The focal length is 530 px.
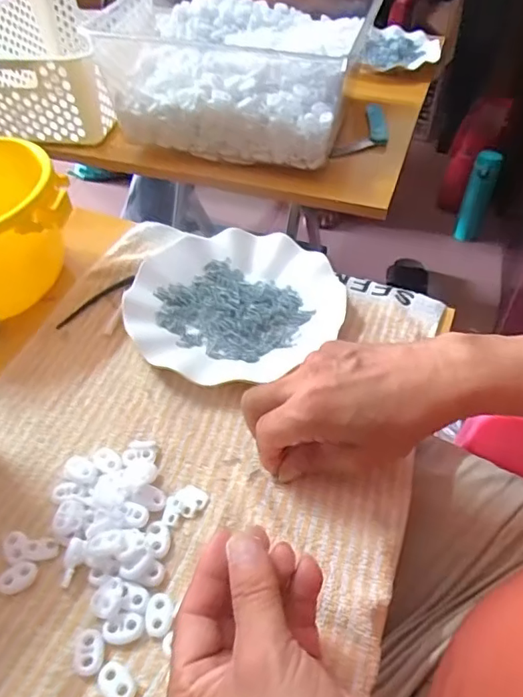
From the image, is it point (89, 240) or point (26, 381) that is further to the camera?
point (89, 240)

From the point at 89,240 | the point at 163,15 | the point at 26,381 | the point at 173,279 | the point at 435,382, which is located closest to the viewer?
the point at 435,382

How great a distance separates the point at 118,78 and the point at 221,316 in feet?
1.21

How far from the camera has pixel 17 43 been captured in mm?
825

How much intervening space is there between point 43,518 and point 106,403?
0.315 ft

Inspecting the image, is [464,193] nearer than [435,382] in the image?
No

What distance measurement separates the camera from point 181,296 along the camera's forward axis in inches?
18.56

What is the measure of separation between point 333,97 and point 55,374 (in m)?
0.44

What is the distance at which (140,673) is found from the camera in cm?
28.7

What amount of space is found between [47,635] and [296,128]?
52.0cm

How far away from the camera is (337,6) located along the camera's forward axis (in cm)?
85.2

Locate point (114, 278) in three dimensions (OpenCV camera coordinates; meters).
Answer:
(-0.139, -0.066, 0.504)

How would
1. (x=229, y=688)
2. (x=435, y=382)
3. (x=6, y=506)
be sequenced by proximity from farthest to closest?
(x=6, y=506) > (x=435, y=382) > (x=229, y=688)

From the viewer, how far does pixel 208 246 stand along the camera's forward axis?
1.663 ft

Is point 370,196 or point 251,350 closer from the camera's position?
point 251,350

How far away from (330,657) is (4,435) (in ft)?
0.87

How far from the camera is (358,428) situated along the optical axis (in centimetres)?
30.8

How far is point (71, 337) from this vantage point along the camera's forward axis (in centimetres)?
45.7

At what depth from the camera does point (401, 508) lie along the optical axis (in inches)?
13.50

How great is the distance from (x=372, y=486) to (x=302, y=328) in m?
0.14

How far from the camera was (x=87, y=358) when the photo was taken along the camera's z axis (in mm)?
439

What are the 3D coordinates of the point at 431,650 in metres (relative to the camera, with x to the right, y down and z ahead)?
(0.108, 0.192, 0.338)

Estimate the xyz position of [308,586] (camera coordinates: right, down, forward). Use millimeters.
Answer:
(24, 121, 271)
